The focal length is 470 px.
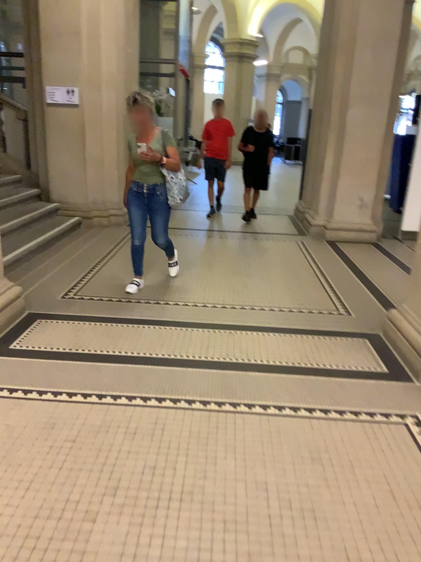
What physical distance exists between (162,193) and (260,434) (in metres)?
2.44

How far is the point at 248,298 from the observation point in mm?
4098

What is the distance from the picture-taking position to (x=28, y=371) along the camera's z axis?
9.00ft

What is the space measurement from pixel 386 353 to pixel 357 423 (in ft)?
2.98

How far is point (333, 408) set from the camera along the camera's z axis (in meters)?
2.50

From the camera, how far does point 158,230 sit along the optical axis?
415 centimetres

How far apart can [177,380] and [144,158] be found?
6.80ft

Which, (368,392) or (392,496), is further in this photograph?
(368,392)

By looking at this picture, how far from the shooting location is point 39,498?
1.79 m

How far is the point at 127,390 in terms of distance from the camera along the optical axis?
2572 mm

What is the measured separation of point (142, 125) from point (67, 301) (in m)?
1.62

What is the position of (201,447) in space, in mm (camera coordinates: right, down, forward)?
(-36, 791, 2131)

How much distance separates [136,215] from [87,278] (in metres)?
0.77

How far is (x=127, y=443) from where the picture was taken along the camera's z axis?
2133 millimetres

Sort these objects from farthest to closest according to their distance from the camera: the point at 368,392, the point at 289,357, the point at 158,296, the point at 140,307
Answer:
the point at 158,296
the point at 140,307
the point at 289,357
the point at 368,392

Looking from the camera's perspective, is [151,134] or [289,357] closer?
[289,357]

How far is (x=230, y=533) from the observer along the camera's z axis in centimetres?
167

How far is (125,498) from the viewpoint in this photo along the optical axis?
1.82 metres

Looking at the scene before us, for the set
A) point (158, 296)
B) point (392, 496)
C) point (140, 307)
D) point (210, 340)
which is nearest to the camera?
point (392, 496)

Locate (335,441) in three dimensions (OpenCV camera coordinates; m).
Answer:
(0.60, 0.80, 2.24)

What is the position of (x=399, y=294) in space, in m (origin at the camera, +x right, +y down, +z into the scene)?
(1.80, 0.18, 4.42)

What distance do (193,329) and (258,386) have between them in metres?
0.88

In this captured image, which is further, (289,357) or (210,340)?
(210,340)
